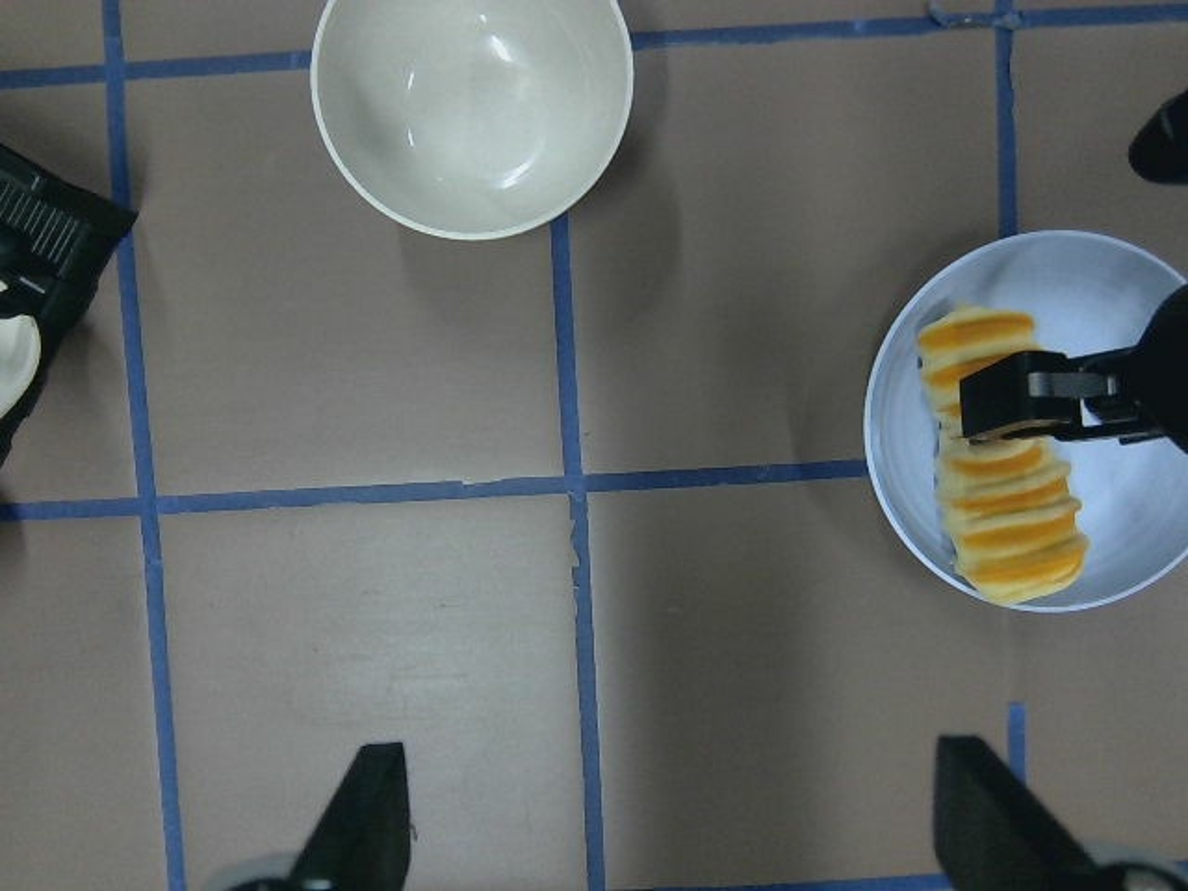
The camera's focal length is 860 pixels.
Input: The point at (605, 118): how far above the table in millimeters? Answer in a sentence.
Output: Measured up from the table, the point at (605, 118) is at 51mm.
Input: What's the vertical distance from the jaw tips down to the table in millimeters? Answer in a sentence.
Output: The fingertips are 320mm off the table.
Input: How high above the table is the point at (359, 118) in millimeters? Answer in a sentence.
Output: The point at (359, 118) is 45mm above the table.
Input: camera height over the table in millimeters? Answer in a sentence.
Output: The camera is 478mm above the table.
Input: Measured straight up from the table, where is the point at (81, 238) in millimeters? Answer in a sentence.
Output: Measured up from the table, the point at (81, 238) is at 20mm.
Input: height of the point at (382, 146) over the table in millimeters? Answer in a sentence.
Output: The point at (382, 146) is 33mm above the table.
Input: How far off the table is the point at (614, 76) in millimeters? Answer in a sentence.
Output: The point at (614, 76) is 58mm above the table.
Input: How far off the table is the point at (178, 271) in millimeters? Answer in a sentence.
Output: Relative to the table, the height of the point at (178, 271) is 0mm.
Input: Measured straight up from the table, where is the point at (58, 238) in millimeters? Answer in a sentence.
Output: Measured up from the table, the point at (58, 238) is at 15mm.
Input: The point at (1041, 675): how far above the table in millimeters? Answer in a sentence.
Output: Relative to the table, the height of the point at (1041, 675) is 0mm.
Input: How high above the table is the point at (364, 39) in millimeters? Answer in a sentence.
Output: Relative to the table, the height of the point at (364, 39) is 48mm.
